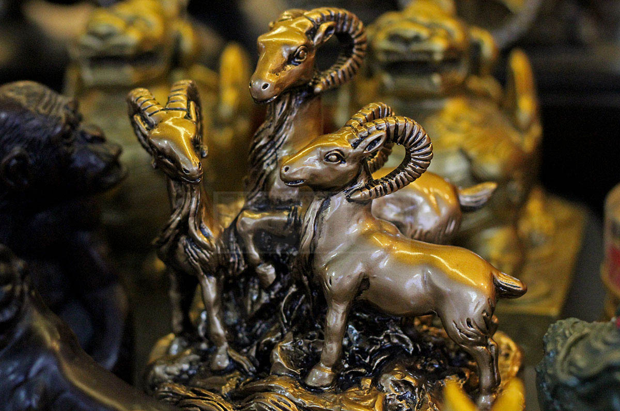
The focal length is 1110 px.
Q1. The goat sculpture at <186, 204> — real length (inches)? Roughly is fine. Spell it out.
A1. Five inches.

